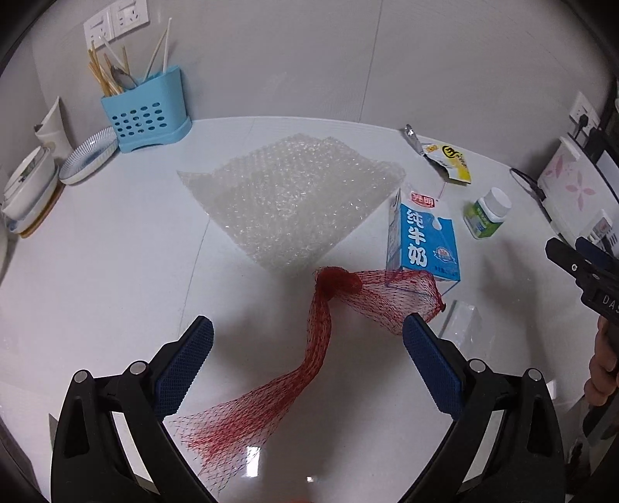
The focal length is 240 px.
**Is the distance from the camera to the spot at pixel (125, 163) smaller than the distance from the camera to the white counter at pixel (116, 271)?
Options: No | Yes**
No

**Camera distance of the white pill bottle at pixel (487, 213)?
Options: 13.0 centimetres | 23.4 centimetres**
23.4 centimetres

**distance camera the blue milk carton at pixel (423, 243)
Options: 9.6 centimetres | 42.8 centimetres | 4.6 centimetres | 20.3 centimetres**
20.3 centimetres

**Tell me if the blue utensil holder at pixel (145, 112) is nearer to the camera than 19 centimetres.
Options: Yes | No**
No

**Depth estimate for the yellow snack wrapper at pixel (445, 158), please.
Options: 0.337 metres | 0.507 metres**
0.337 metres

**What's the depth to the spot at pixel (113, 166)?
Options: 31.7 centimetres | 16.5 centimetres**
31.7 centimetres

